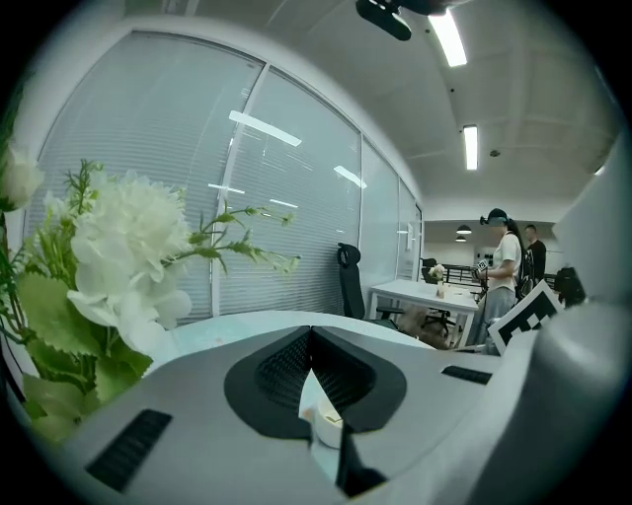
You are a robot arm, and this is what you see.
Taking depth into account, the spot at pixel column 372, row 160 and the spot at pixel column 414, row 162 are 2.3 m apart.
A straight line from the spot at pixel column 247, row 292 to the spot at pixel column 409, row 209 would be 2.9 m long.
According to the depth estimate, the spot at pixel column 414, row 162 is 2.8 m from the camera.
